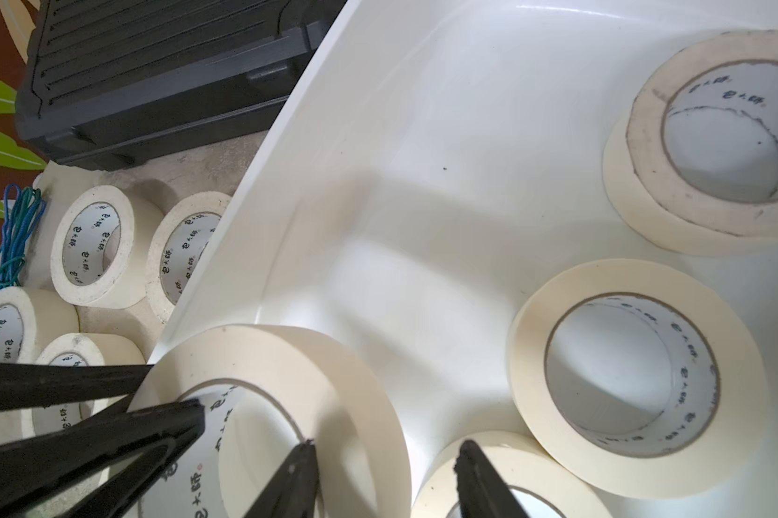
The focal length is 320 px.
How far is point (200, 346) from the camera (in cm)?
11.8
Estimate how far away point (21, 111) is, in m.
0.310
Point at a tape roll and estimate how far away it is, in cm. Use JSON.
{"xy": [636, 361], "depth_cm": 19.8}
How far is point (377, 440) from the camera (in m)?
0.101
